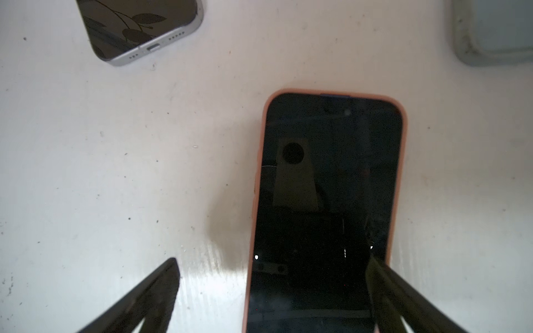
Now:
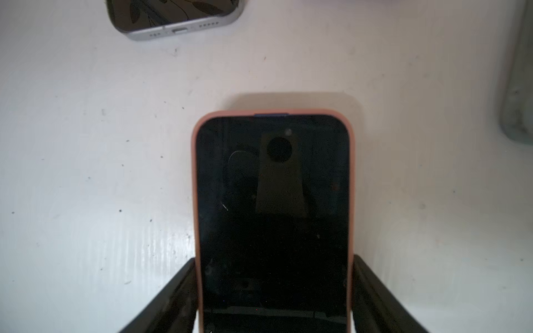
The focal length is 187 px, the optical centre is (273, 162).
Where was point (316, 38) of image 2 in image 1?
[271, 24]
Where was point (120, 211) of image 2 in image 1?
[128, 219]
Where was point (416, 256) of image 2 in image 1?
[408, 199]
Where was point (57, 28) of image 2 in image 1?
[53, 73]
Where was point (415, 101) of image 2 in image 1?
[371, 56]
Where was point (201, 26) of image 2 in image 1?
[170, 39]
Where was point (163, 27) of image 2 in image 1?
[139, 48]
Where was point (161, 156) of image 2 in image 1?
[157, 161]
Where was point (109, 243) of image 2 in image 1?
[124, 251]
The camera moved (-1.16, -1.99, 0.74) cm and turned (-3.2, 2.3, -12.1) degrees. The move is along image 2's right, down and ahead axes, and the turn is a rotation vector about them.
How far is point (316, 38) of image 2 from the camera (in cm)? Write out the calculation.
Same point in image 1: (271, 24)
Lens distortion: small, but non-square pixels can throw off triangulation
Depth ~ 9.8 cm
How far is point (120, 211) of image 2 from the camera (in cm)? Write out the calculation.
Same point in image 1: (128, 219)
Lens distortion: small
With the camera's turn undone = (128, 219) rotated by (3.2, -2.3, 12.1) degrees = (109, 177)
Parallax in y = 177 - 211 = -34 px
Pixels from centre = 177 - 162 = 15 px
Depth = (focal length * move down - pixels from centre * move ahead) / parallax = (187 * (-1.99) - 15 * 0.74) / (-34) = (-372.13 - 11.1) / (-34) = -383.23 / (-34) = 11.3 cm
